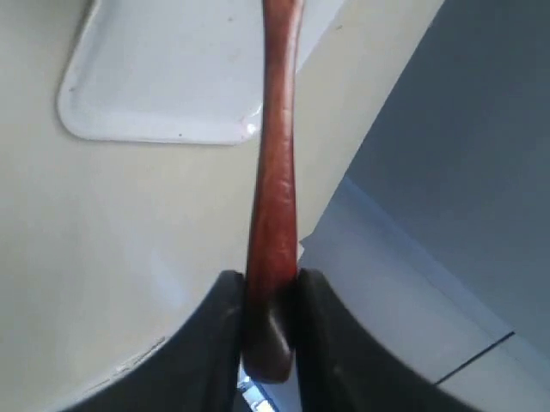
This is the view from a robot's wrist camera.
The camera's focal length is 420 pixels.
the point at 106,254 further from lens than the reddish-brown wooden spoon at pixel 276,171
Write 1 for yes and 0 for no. 1
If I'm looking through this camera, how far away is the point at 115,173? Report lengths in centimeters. 32.3 cm
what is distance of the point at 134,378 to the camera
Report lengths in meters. 0.067 m
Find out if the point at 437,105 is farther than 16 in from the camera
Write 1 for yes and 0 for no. 1
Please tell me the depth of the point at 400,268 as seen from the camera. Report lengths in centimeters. 106.2 cm
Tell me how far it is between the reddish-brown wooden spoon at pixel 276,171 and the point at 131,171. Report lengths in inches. 9.9 in
